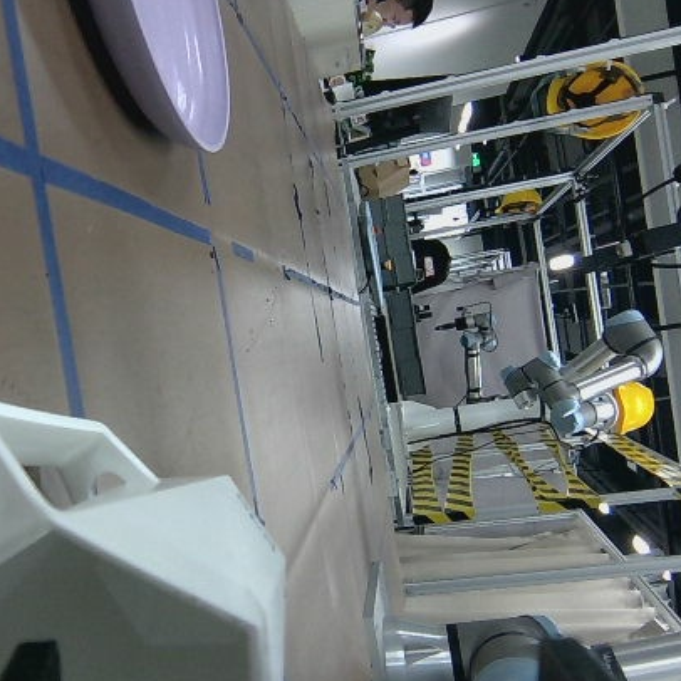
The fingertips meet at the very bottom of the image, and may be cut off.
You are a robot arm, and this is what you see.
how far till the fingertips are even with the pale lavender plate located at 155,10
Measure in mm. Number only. 288
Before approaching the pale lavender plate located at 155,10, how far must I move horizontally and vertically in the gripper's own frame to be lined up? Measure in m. 0.060 to the left, 0.225 up
